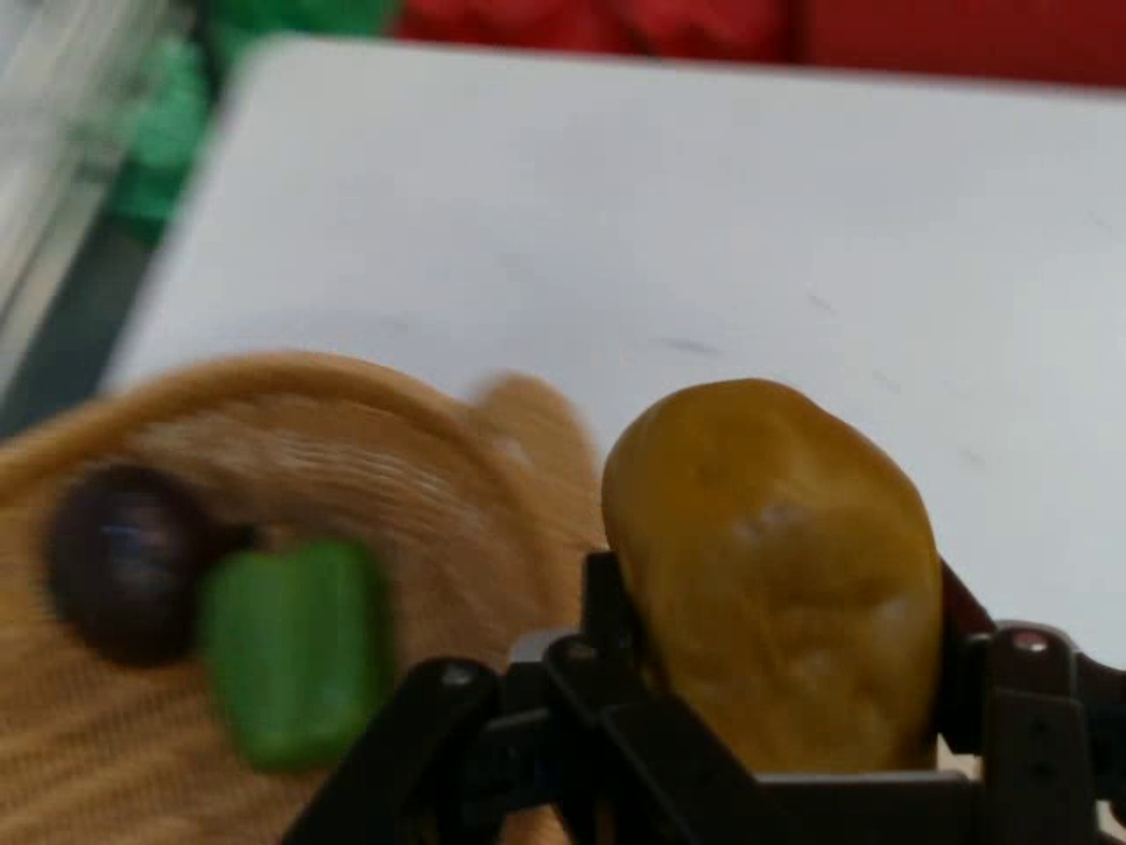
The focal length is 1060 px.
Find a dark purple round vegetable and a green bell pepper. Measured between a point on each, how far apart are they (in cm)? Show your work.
Dark purple round vegetable: at (124, 560), depth ≈ 40.5 cm
Green bell pepper: at (296, 652), depth ≈ 38.5 cm
Gap in the image plane ≈ 7.6 cm
Depth gap = 40.5 - 38.5 = 2.0 cm
Distance = √(gap in the image plane² + depth gap²) = √(7.6² + 2.0²) = 7.9 cm
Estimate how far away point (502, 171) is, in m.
0.572
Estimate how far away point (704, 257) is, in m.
0.525
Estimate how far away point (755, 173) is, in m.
0.543
